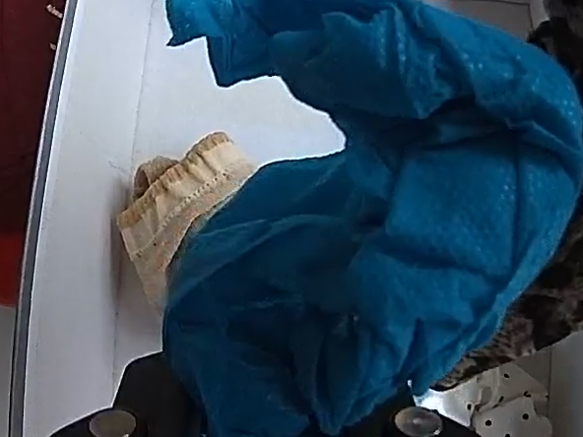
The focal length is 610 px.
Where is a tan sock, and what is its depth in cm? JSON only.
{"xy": [174, 195], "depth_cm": 23.1}
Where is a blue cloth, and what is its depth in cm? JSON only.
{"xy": [371, 195], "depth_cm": 7.1}
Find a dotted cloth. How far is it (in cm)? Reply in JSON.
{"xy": [514, 406], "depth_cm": 20.5}
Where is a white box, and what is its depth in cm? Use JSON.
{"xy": [76, 37], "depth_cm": 20.4}
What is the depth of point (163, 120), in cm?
28.6
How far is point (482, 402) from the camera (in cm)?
20.9
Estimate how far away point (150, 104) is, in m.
0.288
